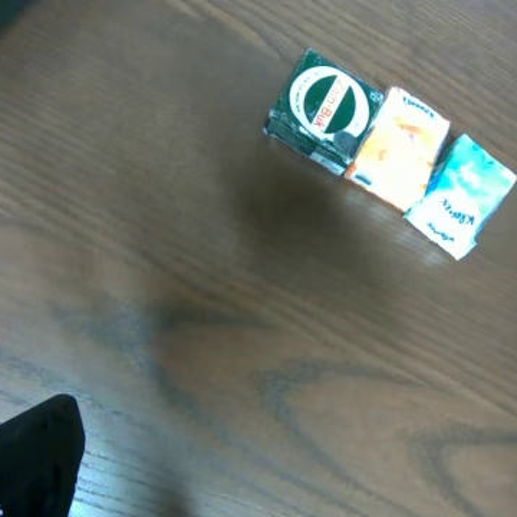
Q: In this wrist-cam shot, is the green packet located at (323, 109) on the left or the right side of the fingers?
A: Confirmed: right.
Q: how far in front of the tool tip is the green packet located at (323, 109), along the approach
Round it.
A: That'd be 10 in.
